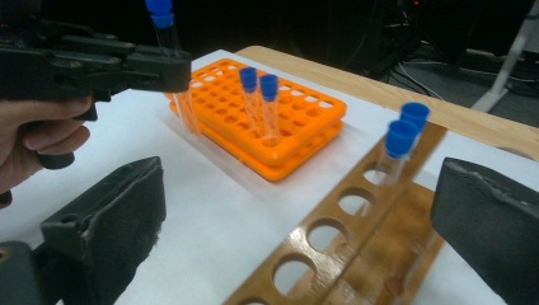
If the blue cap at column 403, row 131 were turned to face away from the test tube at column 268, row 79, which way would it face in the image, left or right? right
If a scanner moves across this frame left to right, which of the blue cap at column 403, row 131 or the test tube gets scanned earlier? the test tube
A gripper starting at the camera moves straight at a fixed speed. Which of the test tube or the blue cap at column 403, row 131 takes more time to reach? the test tube
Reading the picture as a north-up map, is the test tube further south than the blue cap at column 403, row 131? no
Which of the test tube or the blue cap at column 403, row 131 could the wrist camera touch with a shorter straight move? the blue cap
